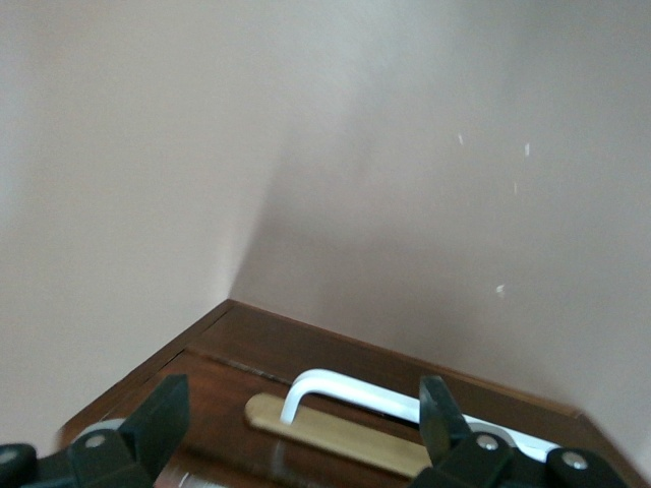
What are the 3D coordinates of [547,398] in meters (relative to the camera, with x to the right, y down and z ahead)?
(0.201, 0.138, 0.359)

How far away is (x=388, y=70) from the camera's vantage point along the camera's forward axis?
330mm

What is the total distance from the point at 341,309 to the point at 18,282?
0.33m

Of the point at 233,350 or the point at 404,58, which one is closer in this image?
the point at 233,350

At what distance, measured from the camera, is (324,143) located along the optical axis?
347 millimetres

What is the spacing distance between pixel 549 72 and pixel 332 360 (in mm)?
291

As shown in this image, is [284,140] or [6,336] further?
[6,336]

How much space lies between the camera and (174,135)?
36.0 cm

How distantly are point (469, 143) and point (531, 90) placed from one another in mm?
63

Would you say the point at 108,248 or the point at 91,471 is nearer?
the point at 91,471

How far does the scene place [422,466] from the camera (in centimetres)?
20.9

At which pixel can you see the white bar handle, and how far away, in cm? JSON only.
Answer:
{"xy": [351, 390], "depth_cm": 21.2}

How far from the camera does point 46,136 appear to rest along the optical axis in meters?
0.37

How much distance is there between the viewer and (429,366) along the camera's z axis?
0.36 m

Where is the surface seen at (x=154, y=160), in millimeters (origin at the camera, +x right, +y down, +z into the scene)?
(-162, -82, 365)

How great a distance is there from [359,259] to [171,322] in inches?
7.75

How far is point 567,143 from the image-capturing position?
0.32 m

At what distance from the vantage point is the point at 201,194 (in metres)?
0.36
